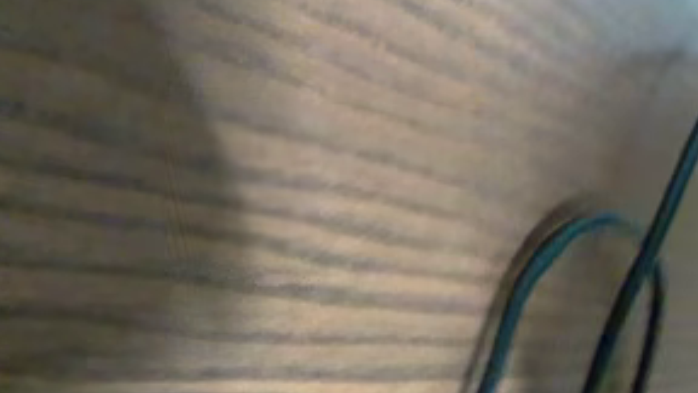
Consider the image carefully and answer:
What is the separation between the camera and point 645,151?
232 mm

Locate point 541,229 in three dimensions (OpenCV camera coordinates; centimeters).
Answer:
(4.6, 0.8, 19.2)

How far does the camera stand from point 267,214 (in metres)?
0.124

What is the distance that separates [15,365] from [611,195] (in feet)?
0.554

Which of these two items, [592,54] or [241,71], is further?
[592,54]

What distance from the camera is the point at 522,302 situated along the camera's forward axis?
18.8 centimetres

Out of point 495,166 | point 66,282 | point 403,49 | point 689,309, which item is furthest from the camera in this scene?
point 689,309

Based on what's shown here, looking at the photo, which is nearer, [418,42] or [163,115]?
[163,115]

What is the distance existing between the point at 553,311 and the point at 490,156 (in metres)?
0.054

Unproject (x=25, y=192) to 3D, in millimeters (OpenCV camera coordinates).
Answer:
(-39, 0, 94)

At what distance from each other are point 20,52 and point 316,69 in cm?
5.0

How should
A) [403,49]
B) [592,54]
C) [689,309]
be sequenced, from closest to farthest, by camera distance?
[403,49] → [592,54] → [689,309]

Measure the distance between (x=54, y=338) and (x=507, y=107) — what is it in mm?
110

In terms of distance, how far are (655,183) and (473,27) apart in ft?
0.362

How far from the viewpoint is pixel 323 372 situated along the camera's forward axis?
138 millimetres

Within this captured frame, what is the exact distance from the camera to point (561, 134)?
193 mm

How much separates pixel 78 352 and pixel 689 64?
21.3cm

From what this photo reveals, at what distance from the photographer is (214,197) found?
116 mm

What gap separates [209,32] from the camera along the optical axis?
0.367 ft

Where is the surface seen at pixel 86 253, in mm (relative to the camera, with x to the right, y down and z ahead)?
(-34, 7, 101)

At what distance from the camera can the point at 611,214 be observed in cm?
22.1

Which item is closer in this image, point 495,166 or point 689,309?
point 495,166

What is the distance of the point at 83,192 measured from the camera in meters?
0.100
